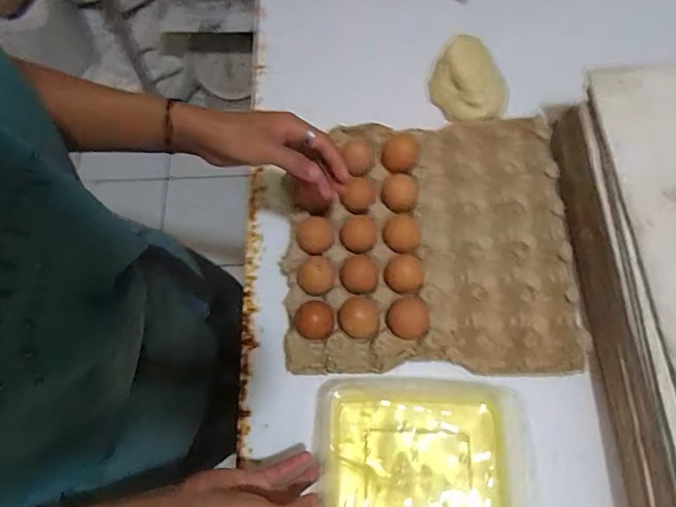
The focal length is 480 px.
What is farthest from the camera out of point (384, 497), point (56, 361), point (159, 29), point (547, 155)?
point (159, 29)

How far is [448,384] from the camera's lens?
0.54 meters

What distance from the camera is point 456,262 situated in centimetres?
56.9

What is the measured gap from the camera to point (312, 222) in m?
0.55

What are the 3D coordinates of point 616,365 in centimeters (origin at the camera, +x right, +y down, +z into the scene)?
(28.5, 11.5, 49.2)

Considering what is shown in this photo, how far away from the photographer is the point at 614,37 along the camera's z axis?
998 millimetres

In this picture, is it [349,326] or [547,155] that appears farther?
[547,155]

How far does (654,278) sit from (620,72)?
9.56 inches

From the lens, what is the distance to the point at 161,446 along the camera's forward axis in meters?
0.52

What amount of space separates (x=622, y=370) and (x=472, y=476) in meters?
0.19

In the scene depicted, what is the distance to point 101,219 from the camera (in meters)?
0.35

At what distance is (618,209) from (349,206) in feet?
0.94

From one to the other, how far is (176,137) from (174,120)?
19mm

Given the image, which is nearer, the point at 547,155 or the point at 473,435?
the point at 473,435

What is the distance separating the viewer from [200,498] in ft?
1.30

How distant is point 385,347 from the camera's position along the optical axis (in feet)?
1.68

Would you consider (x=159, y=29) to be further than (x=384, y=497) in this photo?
Yes

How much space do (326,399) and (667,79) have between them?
515mm

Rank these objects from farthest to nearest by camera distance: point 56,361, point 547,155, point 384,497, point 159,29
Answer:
point 159,29 > point 547,155 > point 384,497 > point 56,361

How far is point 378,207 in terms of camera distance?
1.871 ft

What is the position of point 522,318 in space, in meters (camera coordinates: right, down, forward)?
(0.202, 0.070, 0.525)

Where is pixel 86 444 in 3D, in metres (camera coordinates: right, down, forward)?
(-0.197, 0.149, 0.376)

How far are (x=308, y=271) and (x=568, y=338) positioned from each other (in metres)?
0.29
